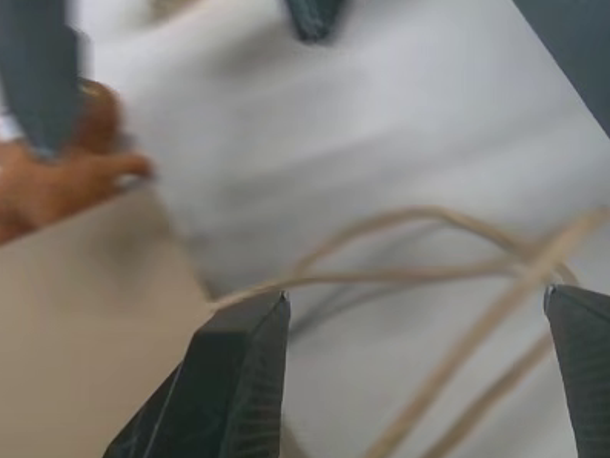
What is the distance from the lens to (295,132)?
265 mm

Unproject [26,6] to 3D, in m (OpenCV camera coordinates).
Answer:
(-0.070, -0.056, 0.166)

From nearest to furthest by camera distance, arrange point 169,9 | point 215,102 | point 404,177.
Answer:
point 404,177 < point 215,102 < point 169,9

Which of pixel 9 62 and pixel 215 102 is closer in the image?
pixel 9 62

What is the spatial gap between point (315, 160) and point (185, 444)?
191 mm

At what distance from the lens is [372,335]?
0.181 m

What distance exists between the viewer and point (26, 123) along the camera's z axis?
0.525 feet

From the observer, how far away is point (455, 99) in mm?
231

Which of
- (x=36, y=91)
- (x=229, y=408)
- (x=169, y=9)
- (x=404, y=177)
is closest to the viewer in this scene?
(x=229, y=408)

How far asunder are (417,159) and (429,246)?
0.041 m

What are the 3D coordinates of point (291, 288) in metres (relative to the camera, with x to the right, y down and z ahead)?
(-0.004, 0.020, 0.209)

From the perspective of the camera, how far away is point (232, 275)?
8.92 inches

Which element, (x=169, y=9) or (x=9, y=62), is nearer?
(x=9, y=62)

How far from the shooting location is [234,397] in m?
0.068

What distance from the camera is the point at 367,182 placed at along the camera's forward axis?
225mm

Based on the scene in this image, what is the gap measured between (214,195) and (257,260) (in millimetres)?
51

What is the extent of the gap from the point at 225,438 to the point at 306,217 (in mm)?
167

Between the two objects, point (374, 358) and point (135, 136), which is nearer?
point (374, 358)

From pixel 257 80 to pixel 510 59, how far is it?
0.410 ft

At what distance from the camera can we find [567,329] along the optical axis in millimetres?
95

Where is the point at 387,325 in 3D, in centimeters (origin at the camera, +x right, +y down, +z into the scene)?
(2.5, 2.9, 18.1)

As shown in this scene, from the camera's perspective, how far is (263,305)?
0.100 meters

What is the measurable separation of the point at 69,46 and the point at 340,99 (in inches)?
4.85
